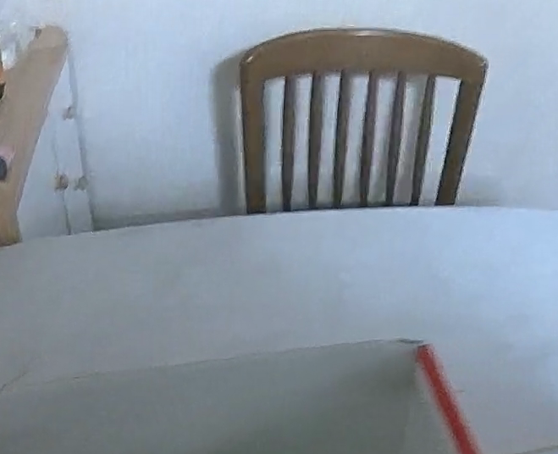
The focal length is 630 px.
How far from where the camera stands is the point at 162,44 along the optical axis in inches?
42.48

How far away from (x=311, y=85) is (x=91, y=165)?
43.2 centimetres

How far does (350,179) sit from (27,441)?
97.1cm

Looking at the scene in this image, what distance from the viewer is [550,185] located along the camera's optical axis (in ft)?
4.555

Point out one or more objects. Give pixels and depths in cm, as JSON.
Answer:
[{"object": "red-edged box", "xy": [447, 402], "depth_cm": 27.7}]

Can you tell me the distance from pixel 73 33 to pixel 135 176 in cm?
31.0

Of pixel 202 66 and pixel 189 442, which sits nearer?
pixel 189 442

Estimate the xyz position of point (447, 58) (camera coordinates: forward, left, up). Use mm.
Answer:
(1041, -279, 300)

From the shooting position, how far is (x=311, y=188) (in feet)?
3.822

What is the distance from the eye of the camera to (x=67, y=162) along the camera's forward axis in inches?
36.72

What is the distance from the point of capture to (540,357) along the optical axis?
440mm

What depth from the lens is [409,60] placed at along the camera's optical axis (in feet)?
3.436

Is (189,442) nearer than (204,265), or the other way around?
(189,442)

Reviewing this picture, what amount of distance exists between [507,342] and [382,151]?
2.539 feet

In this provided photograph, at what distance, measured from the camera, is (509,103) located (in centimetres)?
126.1

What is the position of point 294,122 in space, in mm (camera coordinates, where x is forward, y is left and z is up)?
(1098, -24, 184)

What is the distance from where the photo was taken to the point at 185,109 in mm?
1151

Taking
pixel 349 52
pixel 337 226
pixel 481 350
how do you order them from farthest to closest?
1. pixel 349 52
2. pixel 337 226
3. pixel 481 350
